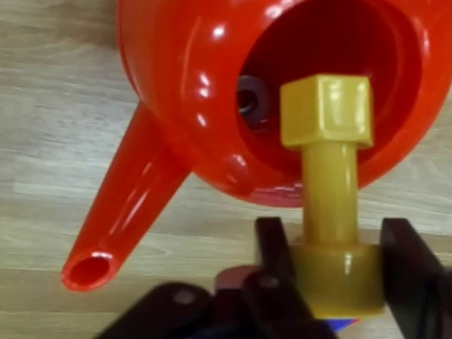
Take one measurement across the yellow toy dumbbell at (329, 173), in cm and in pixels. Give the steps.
Actual span ≈ 6.6 cm
Opposite edges: (323, 74), (338, 317)
Apparent span = √((338 − 323)² + (317 − 74)²) = 243 px
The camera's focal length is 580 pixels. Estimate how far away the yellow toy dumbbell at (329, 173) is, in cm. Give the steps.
Depth = focal length × actual span ÷ apparent span = 580 × 6.6 ÷ 243 = 15.8 cm
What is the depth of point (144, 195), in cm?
17.3
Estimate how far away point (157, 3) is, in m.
0.164
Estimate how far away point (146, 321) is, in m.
0.111
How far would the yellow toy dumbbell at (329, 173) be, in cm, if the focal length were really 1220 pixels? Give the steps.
Depth = focal length × actual span ÷ apparent span = 1220 × 6.6 ÷ 243 = 33.1 cm
